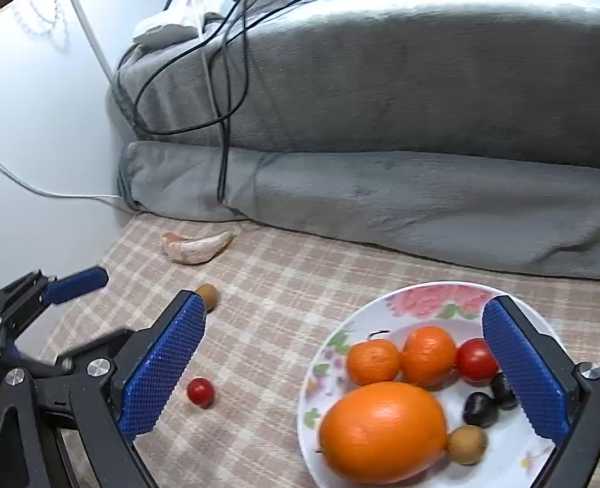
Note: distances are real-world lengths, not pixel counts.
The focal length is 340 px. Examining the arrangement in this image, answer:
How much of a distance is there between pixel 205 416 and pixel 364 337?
6.05 inches

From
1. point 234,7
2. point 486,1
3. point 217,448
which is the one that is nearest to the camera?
point 486,1

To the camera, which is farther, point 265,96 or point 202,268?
point 202,268

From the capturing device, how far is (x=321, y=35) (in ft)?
0.759

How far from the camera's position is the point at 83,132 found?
0.422 metres

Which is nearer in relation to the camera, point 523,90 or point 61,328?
point 523,90

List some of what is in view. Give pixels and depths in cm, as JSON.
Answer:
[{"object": "red tomato", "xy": [475, 360], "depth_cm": 19.0}]

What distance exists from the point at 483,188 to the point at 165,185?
0.401 m

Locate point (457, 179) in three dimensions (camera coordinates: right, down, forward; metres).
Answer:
(0.125, -0.049, 0.247)

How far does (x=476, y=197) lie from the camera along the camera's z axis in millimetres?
244

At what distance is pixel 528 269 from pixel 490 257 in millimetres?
35

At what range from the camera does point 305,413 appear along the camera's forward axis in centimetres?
20.9

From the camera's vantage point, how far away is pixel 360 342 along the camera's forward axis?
21.8 cm

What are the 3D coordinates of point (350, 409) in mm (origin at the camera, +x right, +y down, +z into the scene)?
(25, 91, 170)

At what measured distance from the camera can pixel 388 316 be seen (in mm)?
240

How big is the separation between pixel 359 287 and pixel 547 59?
23.7cm

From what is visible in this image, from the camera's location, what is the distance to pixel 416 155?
267mm

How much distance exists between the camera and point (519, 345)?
79 millimetres
